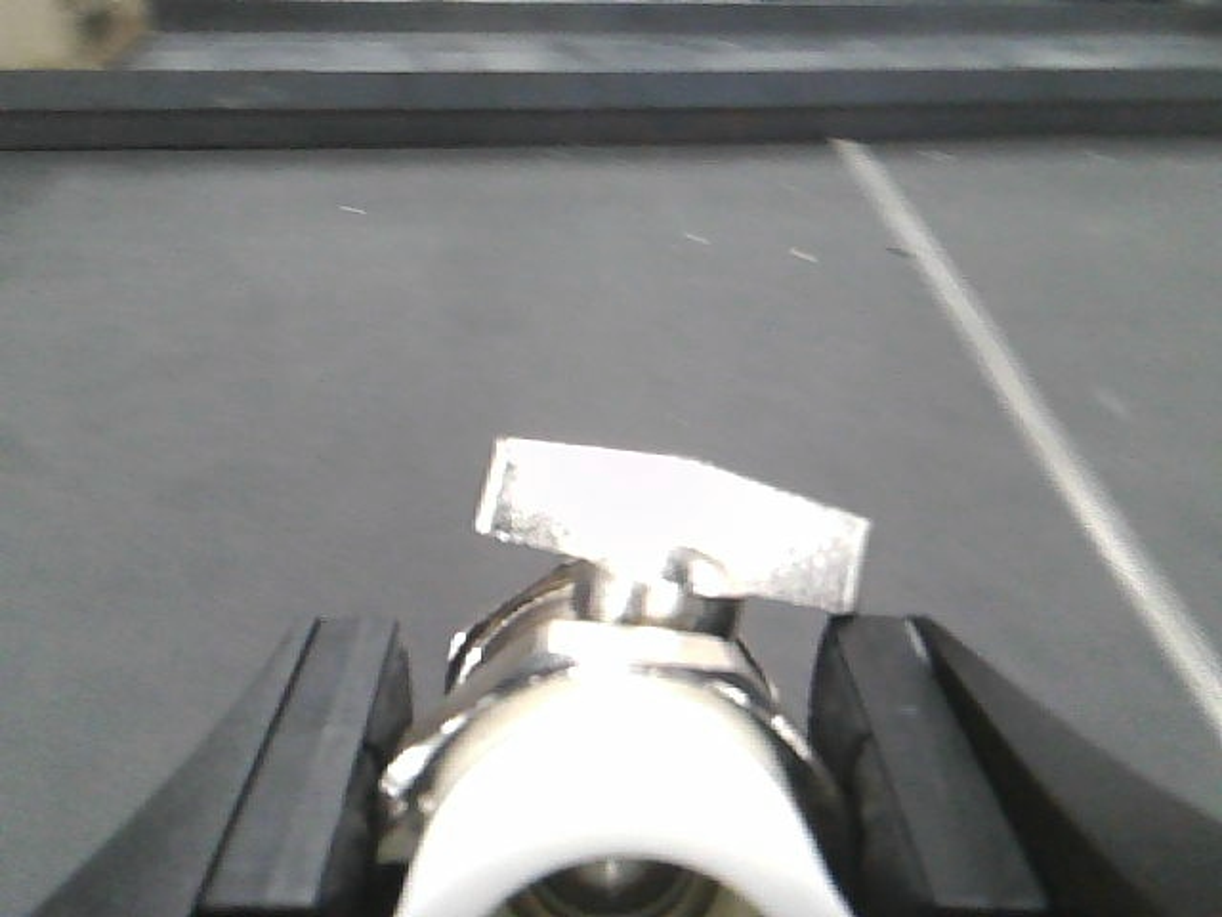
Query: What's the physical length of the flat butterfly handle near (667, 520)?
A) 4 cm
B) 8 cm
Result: A) 4 cm
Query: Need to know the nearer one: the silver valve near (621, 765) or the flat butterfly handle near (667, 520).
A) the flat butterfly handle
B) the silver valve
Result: B) the silver valve
